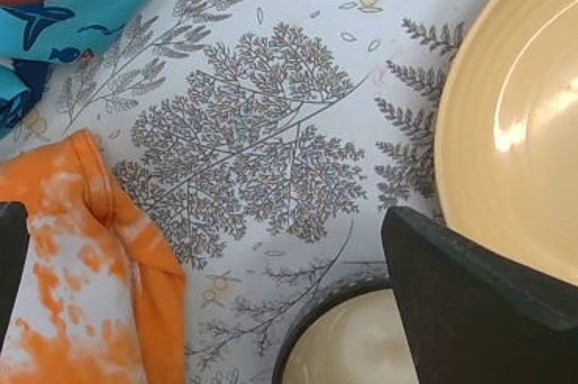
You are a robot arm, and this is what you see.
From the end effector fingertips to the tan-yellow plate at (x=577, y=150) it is 8 inches.
